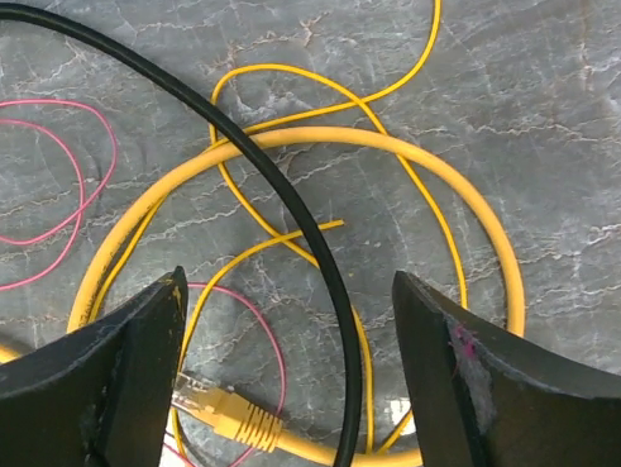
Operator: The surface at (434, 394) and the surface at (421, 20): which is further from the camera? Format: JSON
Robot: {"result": "surface at (421, 20)"}
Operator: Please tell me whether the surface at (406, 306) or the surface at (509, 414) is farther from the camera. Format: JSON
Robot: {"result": "surface at (406, 306)"}
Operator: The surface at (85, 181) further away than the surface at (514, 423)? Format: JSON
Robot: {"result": true}
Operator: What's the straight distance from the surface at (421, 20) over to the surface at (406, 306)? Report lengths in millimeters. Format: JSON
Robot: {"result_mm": 119}
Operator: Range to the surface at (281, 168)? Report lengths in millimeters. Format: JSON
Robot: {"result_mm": 189}
